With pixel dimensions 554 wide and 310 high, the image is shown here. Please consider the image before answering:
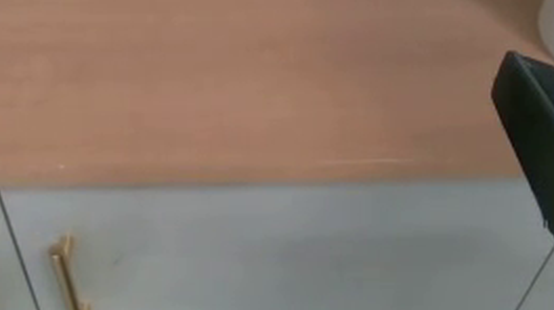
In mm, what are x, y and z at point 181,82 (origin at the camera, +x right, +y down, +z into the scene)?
(-66, -49, 458)

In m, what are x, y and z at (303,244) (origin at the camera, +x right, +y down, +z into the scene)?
(0.015, 0.059, 0.469)

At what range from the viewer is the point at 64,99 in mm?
440

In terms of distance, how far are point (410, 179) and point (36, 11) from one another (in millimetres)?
301

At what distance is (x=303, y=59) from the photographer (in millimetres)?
480

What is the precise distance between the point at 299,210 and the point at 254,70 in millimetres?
104

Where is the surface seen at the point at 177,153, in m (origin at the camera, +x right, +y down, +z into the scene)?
(-0.062, -0.001, 0.414)

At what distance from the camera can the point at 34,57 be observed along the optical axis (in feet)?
1.53

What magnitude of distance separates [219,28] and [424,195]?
189 millimetres

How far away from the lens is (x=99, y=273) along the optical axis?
1.568ft

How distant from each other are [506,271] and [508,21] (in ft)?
0.61

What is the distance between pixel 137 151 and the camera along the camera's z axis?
0.41 m

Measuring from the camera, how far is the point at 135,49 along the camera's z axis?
18.86 inches

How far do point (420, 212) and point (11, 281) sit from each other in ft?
0.94

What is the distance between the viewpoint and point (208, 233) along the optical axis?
445 millimetres

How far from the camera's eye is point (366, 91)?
0.46m

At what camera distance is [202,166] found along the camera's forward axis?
0.41 metres

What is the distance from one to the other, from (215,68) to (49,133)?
0.12m
